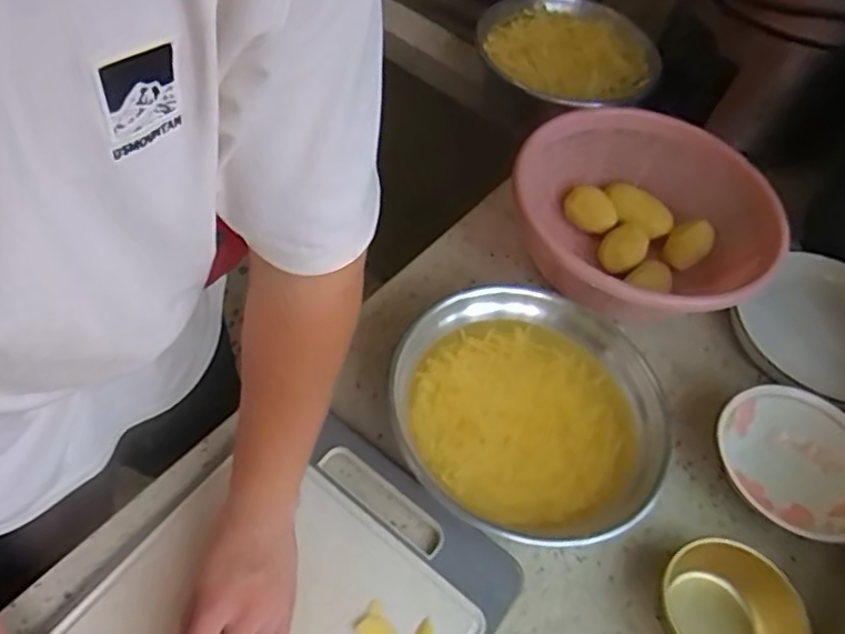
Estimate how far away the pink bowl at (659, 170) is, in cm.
79.0
